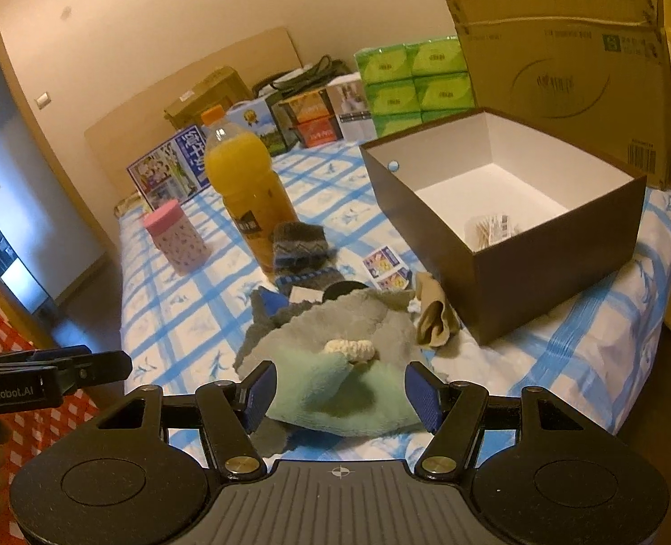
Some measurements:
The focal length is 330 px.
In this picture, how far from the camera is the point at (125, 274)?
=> 818 mm
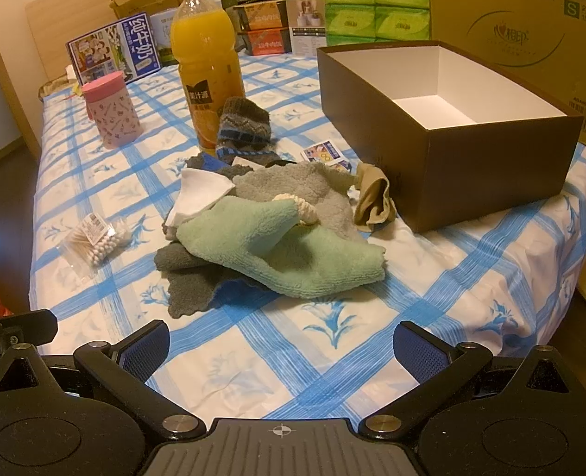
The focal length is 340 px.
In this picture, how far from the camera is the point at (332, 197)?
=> 372 mm
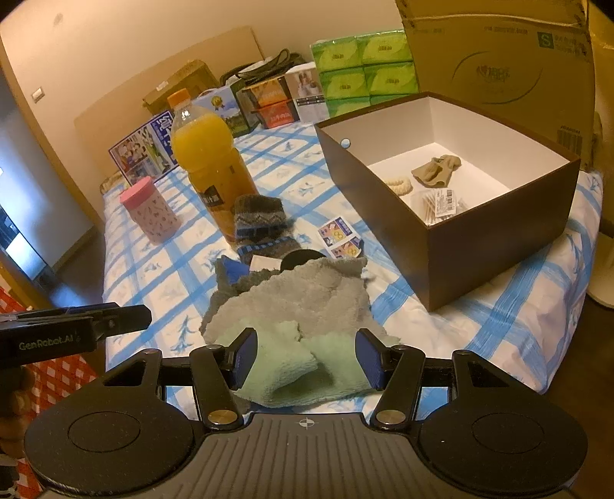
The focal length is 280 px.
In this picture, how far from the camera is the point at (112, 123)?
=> 1317 mm
